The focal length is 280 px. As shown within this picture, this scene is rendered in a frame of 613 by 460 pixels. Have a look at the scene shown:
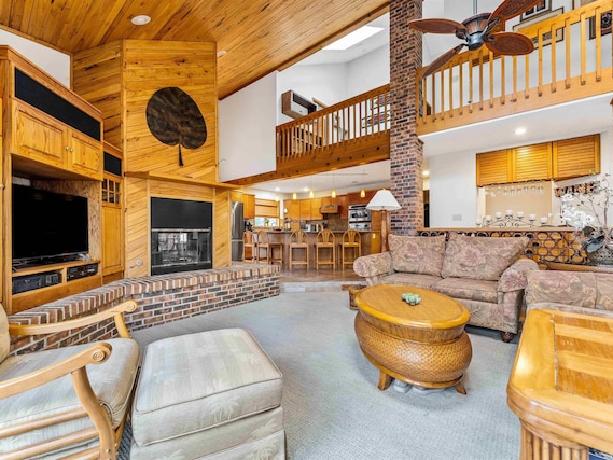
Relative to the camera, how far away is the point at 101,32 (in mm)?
3282

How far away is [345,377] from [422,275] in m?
1.97

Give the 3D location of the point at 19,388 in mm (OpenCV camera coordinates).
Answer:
(-890, 491, 826)

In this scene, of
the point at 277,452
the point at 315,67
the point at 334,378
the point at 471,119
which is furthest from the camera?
the point at 315,67

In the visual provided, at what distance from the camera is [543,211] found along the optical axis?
537cm

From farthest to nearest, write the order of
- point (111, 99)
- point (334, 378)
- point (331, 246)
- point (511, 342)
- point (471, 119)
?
point (331, 246) > point (471, 119) > point (111, 99) > point (511, 342) > point (334, 378)

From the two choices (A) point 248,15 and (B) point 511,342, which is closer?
(B) point 511,342

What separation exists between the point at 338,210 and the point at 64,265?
7567 mm

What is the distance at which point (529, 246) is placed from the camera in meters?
3.94

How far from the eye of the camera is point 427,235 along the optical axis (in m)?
4.50

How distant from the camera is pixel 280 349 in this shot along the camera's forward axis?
2355 mm

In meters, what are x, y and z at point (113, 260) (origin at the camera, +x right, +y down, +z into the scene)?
(-2.20, 0.34, 3.06)

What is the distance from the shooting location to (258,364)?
1.21 m

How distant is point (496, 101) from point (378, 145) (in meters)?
1.75

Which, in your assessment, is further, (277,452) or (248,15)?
(248,15)

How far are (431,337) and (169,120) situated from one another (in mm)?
3954

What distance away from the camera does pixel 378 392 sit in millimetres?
1771

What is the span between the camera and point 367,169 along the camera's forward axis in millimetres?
6708

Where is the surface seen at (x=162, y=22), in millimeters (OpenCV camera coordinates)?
(-1826, -2621, 3420)

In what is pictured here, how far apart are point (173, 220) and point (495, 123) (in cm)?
463

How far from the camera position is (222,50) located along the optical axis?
4778 mm

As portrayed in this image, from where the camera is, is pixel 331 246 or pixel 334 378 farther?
pixel 331 246

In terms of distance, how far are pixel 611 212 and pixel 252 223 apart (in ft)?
25.8
